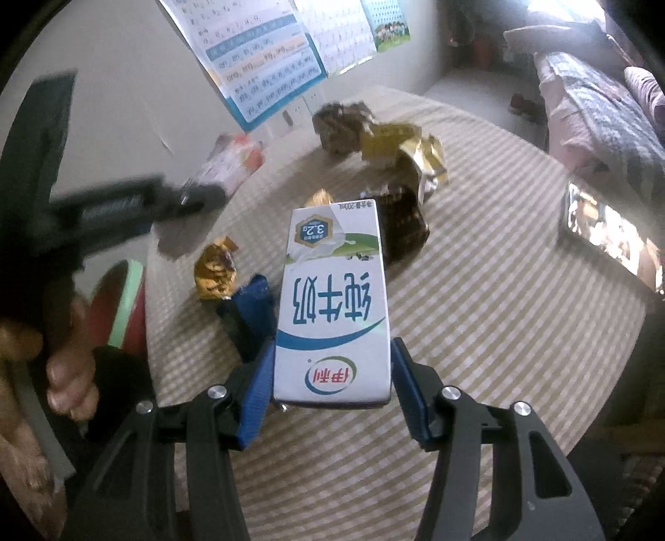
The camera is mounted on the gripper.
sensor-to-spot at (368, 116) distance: 0.243 metres
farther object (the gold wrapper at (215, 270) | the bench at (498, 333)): the gold wrapper
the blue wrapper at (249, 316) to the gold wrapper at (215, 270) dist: 0.080 metres
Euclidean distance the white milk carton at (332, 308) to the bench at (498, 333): 0.126 metres
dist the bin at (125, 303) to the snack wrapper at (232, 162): 0.256 metres
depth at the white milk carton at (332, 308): 0.113 metres
